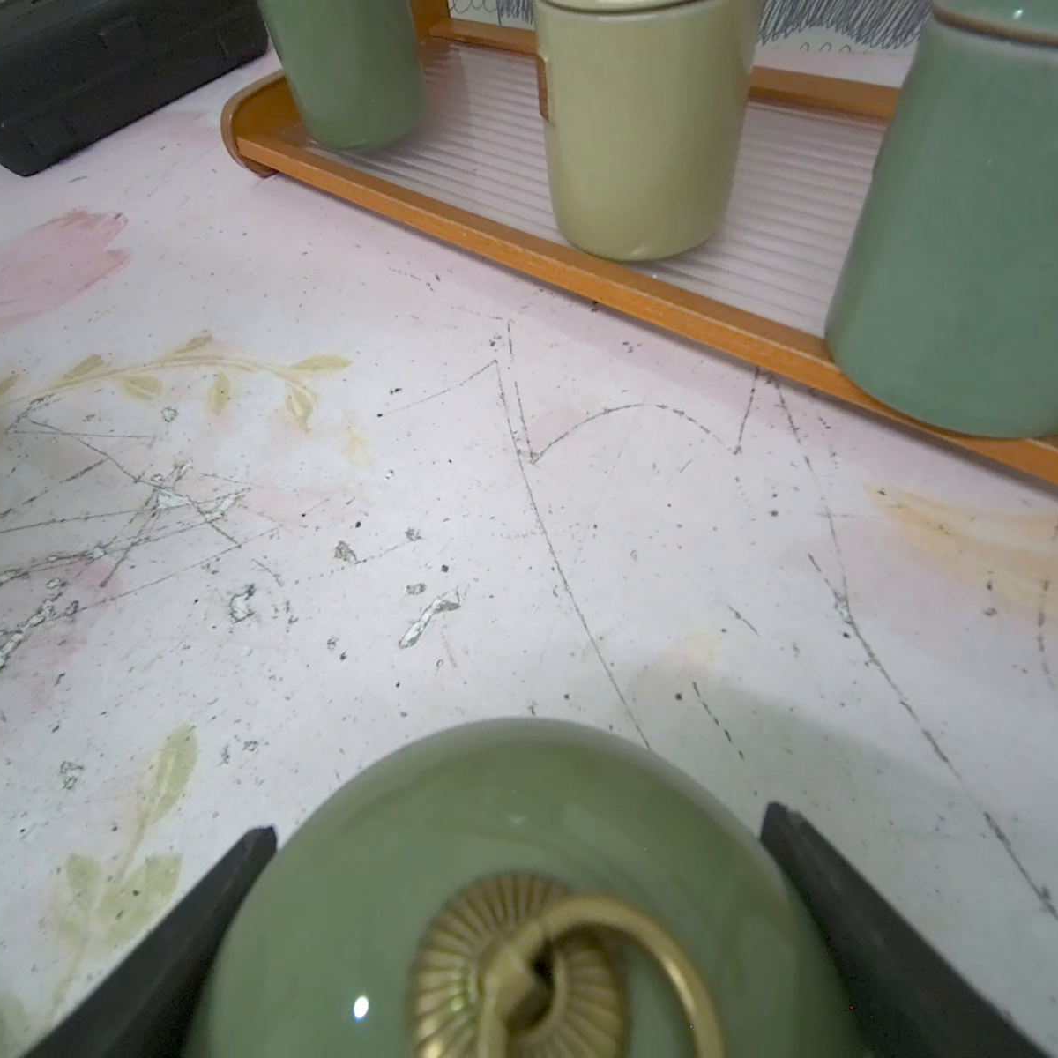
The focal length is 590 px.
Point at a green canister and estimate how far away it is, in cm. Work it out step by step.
Position in the image: (345, 46)
Edges: (286, 79), (418, 58)
Span in pixels = √((418 − 286)² + (79 − 58)²) = 134 px
True span ≈ 7.2 cm
Depth = focal length × true span / span in pixels = 590 × 7.2 / 134 = 31.7 cm
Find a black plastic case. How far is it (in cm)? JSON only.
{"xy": [40, 75], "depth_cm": 40.9}
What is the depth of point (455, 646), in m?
0.183
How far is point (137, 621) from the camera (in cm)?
20.5
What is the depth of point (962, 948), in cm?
12.7
